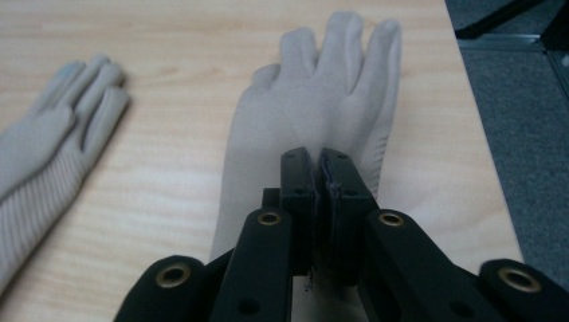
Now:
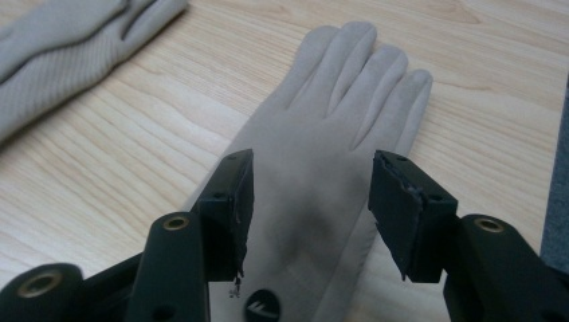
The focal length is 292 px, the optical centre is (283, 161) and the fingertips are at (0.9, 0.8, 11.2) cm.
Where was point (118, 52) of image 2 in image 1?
[83, 164]
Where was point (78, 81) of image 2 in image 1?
[55, 205]
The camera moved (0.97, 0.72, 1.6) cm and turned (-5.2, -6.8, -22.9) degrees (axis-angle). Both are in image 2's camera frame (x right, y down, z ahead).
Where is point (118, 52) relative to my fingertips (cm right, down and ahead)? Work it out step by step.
Match in image 1: (83, 164)
Lens distortion: small
With the camera's turn undone = (83, 164) rotated by (5.2, 6.8, 22.9) degrees = (146, 71)
Shift in x = 146 - 118 = 28 px
Pixels from centre = 146 - 283 = -137 px
Depth = (focal length · move right - pixels from centre · move ahead) / shift = (292 · 0.97 - (-137) · 1.6) / 28 = (283.24 - (-219.2)) / 28 = 502.44 / 28 = 17.9 cm
Right of the camera = (x - centre x) · depth / focal length = (118 - 283) · 17.9 / 292 = -10.1 cm
Down from the camera = (y - centre y) · depth / focal length = (52 - 161) · 17.9 / 292 = -6.7 cm
Offset = (right, down, depth) - fingertips = (-10.1, -6.7, 17.9) - (0.9, 0.8, 11.2) = (-11.0, -7.5, 6.7) cm
Between the fingers? no
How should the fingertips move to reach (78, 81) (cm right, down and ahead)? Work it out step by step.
Match in image 1: (55, 205)
Lens distortion: small
With the camera's turn undone = (55, 205) rotated by (5.2, 6.8, 22.9) degrees = (111, 98)
Shift in x = 111 - 78 = 33 px
Pixels from centre = 111 - 283 = -172 px
Depth = (focal length · move right - pixels from centre · move ahead) / shift = (292 · 0.97 - (-172) · 1.6) / 33 = (283.24 - (-275.2)) / 33 = 558.44 / 33 = 16.9 cm
Right of the camera ≈ -12.0 cm
Down from the camera ≈ -4.7 cm
Offset = (right, down, depth) - fingertips = (-12.0, -4.7, 16.9) - (0.9, 0.8, 11.2) = (-12.9, -5.5, 5.7) cm
Between the fingers? no
